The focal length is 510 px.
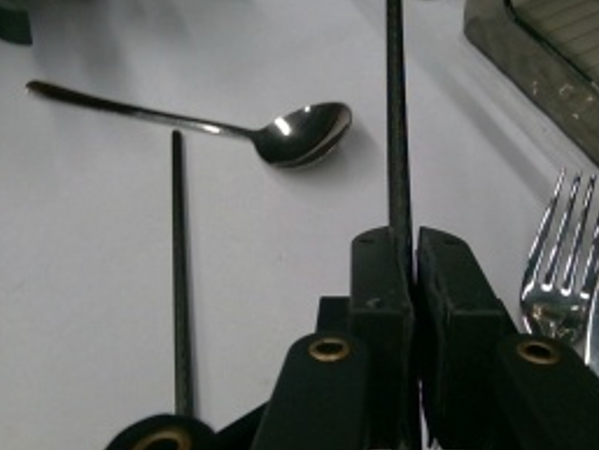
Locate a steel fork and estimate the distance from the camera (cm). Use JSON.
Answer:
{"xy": [558, 306], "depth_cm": 16.3}

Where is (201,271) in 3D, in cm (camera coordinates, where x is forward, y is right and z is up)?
(20.3, -3.7, -1.8)

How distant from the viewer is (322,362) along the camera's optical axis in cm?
6.5

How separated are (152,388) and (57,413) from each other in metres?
0.034

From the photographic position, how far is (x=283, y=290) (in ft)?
0.627

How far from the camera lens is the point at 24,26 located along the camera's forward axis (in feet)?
0.705

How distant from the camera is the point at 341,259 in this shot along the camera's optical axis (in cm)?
19.3

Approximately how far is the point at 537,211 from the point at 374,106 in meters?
0.089

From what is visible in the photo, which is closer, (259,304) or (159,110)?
(259,304)

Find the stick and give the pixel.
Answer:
[397,127]

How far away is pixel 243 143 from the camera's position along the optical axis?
236mm

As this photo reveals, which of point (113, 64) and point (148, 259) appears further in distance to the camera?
point (113, 64)

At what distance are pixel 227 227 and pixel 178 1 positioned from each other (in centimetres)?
17.1

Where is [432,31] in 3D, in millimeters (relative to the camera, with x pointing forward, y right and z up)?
(255, 68, 99)

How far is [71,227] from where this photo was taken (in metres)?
0.228

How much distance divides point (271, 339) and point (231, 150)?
94mm

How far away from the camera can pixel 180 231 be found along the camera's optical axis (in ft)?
0.703

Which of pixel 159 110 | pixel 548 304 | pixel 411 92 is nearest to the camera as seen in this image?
pixel 548 304

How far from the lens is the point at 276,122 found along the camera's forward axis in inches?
8.93
